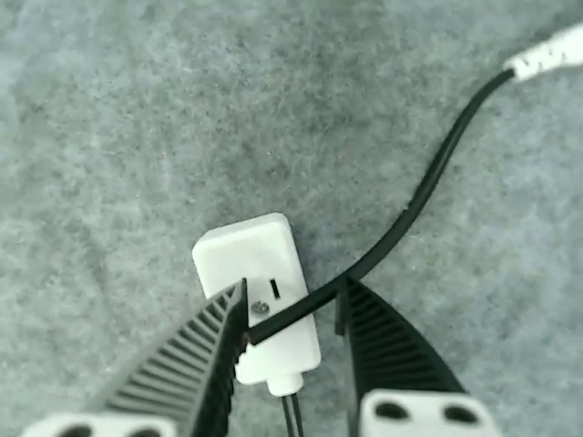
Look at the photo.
The spot at (453, 152) — depth?
1) 0.234 m
2) 0.133 m
3) 0.414 m
=> 2) 0.133 m
The spot at (152, 274) — depth?
1) 0.243 m
2) 0.131 m
=> 2) 0.131 m
The white outlet socket at (257, 291) — depth?
1) 0.246 m
2) 0.124 m
=> 2) 0.124 m
The spot at (260, 112) — depth?
1) 0.050 m
2) 0.031 m
3) 0.126 m
4) 0.079 m
=> 3) 0.126 m
